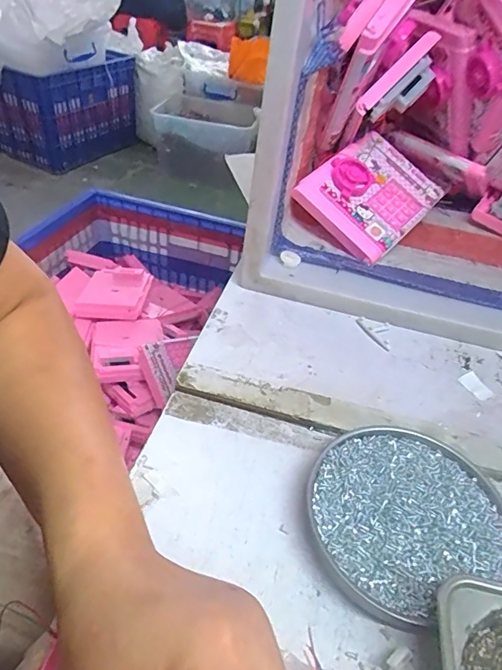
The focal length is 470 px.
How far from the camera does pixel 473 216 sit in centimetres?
64.8

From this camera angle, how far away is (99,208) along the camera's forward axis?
50.12 inches

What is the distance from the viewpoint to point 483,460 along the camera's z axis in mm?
371

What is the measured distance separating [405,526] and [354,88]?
1.414ft

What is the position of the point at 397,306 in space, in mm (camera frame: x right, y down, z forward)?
(153, -30, 490)

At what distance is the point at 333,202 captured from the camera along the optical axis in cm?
55.5

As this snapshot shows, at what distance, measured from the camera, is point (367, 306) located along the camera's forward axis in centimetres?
49.1

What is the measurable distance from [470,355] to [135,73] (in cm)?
249.5

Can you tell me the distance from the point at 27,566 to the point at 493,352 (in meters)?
0.45

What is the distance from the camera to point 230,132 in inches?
83.49

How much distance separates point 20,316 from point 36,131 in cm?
225.8

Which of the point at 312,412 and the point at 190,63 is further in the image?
the point at 190,63

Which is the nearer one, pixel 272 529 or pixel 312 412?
pixel 272 529

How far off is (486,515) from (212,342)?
26.3 centimetres

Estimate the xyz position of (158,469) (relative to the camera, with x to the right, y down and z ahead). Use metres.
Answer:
(-0.069, 0.100, 0.346)

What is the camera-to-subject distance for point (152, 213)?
3.914 feet

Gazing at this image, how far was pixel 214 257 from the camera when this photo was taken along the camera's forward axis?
122.0 centimetres

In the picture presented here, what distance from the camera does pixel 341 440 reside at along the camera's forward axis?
354 mm

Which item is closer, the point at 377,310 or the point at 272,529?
the point at 272,529

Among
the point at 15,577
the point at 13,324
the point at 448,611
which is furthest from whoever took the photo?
the point at 15,577

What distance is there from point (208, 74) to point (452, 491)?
2.51 meters

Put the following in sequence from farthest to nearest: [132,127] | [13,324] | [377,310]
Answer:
1. [132,127]
2. [377,310]
3. [13,324]

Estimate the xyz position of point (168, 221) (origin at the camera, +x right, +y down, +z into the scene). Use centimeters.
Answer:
(-21.1, -28.8, 119.2)
